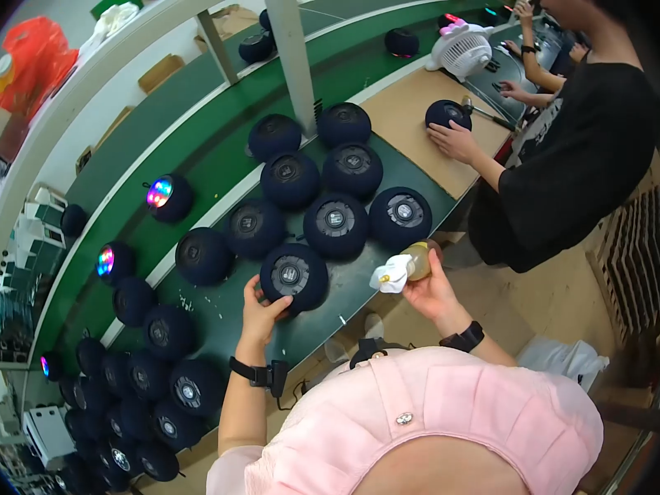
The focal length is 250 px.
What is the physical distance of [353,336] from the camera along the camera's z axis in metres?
1.232

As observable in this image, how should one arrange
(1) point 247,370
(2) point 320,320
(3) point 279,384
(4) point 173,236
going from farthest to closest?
(4) point 173,236 > (2) point 320,320 > (3) point 279,384 > (1) point 247,370

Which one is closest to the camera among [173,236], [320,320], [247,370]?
[247,370]

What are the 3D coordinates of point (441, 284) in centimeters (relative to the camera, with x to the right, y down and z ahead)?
(19.2, 6.3, 40.2)

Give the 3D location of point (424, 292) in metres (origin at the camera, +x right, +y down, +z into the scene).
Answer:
(0.173, 0.081, 0.438)

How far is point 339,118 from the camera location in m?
0.555

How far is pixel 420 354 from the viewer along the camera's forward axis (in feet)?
0.863

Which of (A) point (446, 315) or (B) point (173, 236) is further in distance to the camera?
(B) point (173, 236)

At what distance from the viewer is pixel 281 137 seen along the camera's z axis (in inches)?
22.89

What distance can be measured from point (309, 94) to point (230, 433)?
69.5cm

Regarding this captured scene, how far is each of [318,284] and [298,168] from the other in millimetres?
249

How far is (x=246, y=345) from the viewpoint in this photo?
1.269 ft

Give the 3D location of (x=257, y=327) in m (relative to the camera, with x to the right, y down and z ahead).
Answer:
(-0.122, 0.137, 0.404)

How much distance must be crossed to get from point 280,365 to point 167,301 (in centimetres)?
37.5

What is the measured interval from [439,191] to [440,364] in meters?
0.470

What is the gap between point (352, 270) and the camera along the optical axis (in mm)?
560

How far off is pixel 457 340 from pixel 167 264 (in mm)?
681

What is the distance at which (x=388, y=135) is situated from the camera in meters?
0.625

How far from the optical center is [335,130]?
0.554 meters

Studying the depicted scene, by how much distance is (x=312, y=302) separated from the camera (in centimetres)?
53.4

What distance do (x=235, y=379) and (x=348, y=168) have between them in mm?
461

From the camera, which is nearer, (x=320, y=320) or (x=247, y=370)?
(x=247, y=370)
